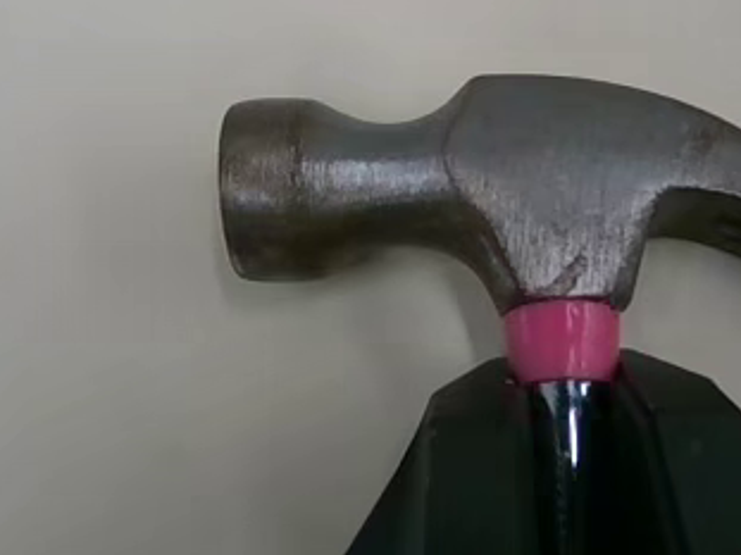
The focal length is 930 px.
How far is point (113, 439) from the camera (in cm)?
10.4
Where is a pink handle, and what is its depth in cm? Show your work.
Pixel: (563, 344)
Endpoints: (508, 341), (618, 341)
Size in the image = 618 - 508 = 110 px
True size ≈ 1.1 cm
Distance from the camera = focal length × true size / size in the image = 930 × 1.1 / 110 = 9.3 cm
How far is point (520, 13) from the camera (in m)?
0.12
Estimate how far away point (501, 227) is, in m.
0.09
